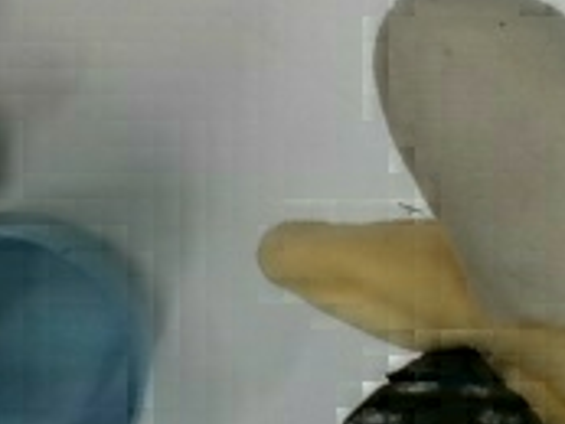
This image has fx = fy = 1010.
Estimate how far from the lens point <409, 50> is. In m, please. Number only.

0.172

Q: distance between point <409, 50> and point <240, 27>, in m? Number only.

0.250

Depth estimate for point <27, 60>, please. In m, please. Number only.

0.426

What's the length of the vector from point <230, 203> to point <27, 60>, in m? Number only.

0.103

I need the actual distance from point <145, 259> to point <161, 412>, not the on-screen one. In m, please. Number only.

0.062

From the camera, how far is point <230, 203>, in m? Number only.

0.416

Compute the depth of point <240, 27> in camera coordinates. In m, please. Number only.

0.414

